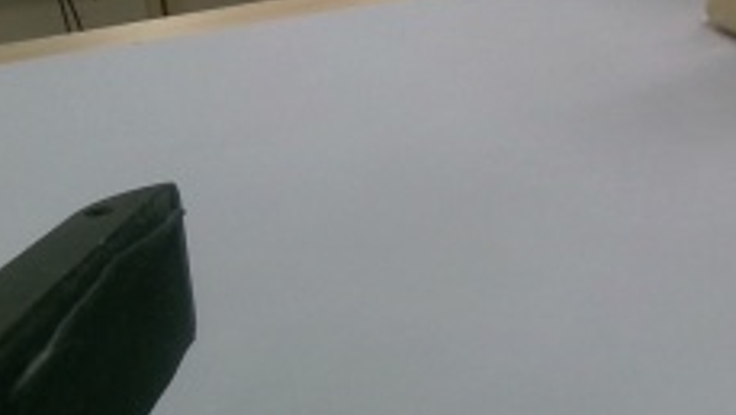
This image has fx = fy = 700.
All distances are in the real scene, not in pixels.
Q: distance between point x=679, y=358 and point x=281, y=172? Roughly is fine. about 0.18 metres
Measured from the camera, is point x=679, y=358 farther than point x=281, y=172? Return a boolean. false
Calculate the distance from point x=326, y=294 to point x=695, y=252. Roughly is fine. about 0.14 metres
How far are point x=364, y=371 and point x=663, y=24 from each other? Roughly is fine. about 0.36 metres
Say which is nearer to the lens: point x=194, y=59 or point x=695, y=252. point x=695, y=252
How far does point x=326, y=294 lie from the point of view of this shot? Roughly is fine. about 0.25 metres
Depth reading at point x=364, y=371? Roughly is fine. about 0.22 metres
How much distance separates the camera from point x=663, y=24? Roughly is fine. about 0.46 metres
